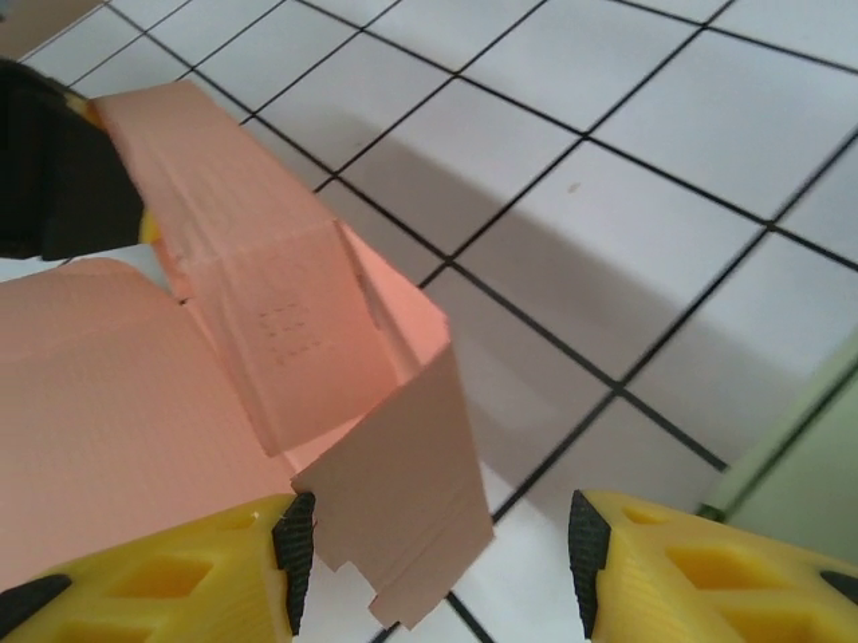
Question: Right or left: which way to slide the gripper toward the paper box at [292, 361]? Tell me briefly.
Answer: Left.

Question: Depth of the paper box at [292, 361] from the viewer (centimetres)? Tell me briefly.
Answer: 12.8 cm, roughly.

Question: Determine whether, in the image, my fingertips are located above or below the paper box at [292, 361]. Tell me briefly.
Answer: The fingertips appear below the paper box at [292, 361] in the image.

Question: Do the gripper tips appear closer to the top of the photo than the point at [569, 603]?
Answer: Yes.

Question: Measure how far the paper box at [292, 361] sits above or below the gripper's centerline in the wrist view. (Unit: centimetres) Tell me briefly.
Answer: 0.8 cm up in the wrist view.

